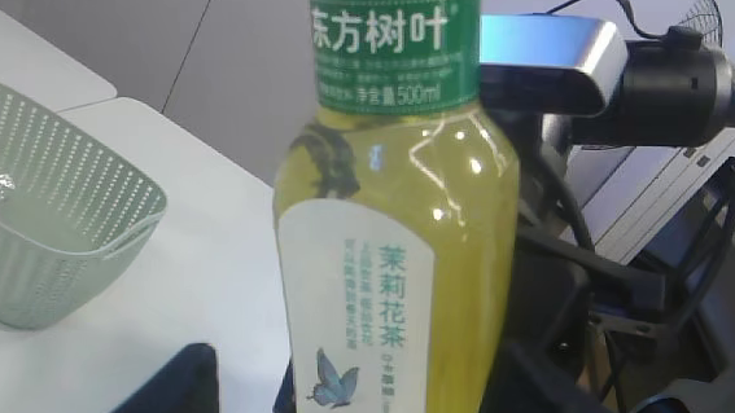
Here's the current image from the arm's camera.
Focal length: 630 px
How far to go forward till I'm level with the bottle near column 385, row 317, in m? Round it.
0.05 meters
